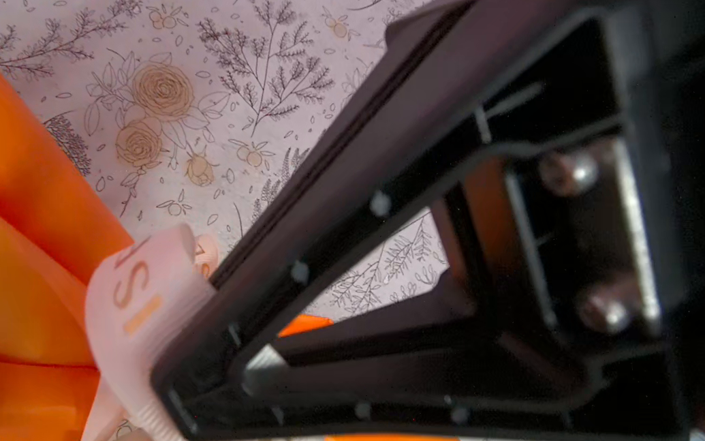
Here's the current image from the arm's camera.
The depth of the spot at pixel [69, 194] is 6.2 inches.
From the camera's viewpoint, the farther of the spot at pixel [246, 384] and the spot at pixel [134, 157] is the spot at pixel [134, 157].
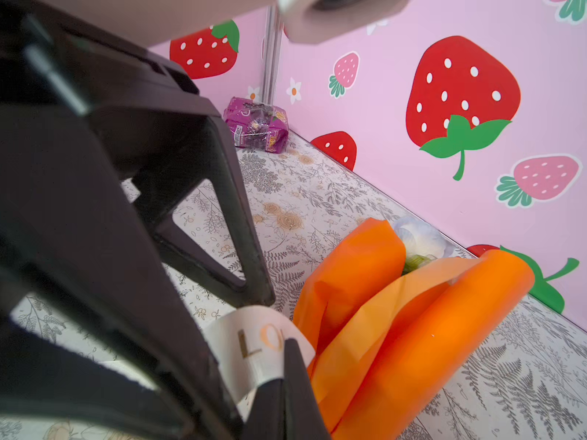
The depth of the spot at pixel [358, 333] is 7.5 inches.
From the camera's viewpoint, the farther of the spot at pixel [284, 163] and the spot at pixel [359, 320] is the spot at pixel [284, 163].
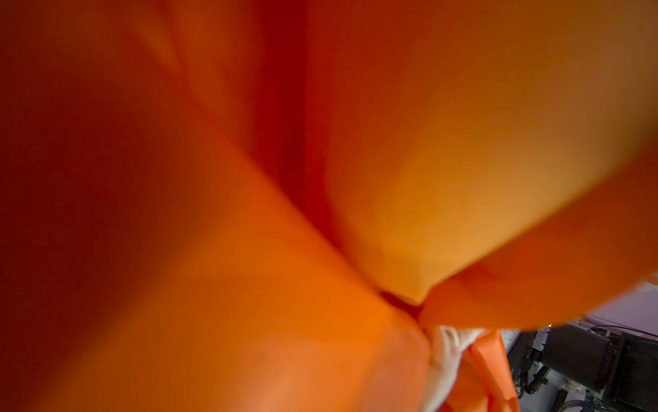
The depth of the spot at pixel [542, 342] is 12.3 inches.
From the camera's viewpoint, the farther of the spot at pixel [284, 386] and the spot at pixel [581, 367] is the spot at pixel [581, 367].
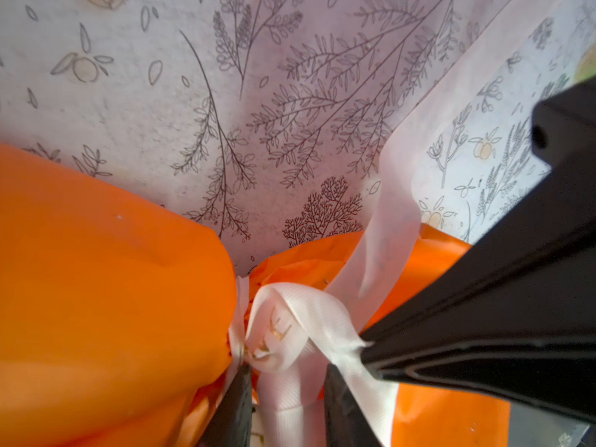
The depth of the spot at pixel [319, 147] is 5.3 inches.
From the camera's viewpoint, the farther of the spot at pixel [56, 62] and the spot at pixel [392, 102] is the spot at pixel [392, 102].
